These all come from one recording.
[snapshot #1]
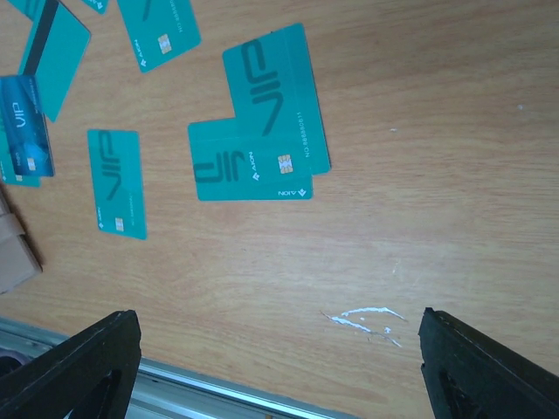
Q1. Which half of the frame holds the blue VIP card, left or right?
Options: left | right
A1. left

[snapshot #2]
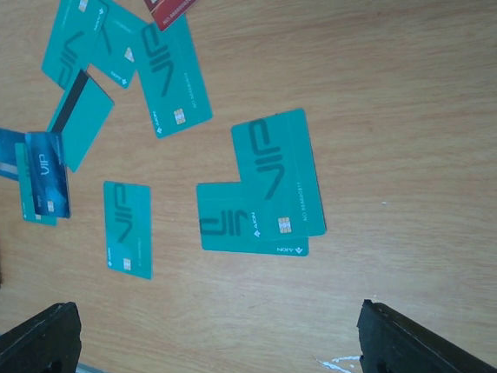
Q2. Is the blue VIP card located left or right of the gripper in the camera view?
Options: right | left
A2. left

